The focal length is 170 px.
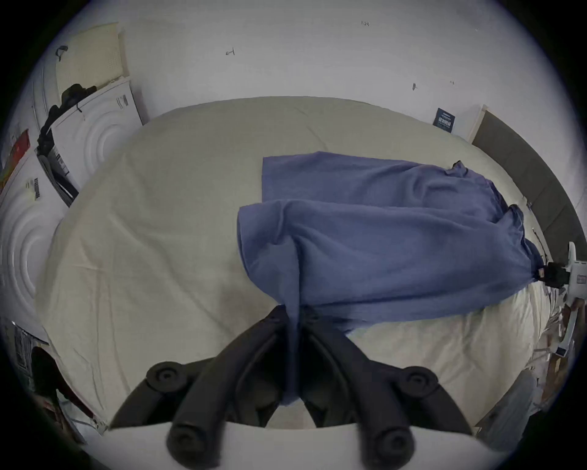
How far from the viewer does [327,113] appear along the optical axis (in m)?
0.460

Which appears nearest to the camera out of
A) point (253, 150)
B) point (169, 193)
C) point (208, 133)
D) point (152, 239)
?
point (152, 239)

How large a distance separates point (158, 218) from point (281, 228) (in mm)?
186

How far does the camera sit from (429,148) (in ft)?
1.250

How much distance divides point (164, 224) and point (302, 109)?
0.545m

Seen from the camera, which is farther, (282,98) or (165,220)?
(282,98)

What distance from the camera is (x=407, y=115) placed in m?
0.691

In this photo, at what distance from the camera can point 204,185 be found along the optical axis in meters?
0.235

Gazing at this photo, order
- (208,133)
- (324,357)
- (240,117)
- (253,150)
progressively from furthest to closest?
1. (240,117)
2. (208,133)
3. (253,150)
4. (324,357)

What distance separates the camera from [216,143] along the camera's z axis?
319 millimetres

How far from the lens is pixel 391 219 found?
0.173 m

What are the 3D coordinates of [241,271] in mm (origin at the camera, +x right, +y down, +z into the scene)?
(-52, 35, 165)

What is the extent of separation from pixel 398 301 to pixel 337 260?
0.249 ft

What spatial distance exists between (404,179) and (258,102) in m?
0.682

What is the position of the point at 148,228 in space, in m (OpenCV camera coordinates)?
(-0.208, -0.011, 0.191)

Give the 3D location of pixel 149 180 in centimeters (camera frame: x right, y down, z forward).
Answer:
(-28.5, -11.0, 25.5)

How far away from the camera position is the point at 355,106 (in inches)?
23.31

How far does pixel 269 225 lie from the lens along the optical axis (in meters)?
0.170

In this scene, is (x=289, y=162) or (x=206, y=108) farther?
(x=206, y=108)

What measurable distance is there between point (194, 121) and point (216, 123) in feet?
0.423

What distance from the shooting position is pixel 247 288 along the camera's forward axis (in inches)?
6.13

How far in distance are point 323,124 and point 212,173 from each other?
31.1cm

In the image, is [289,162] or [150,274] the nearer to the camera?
[150,274]
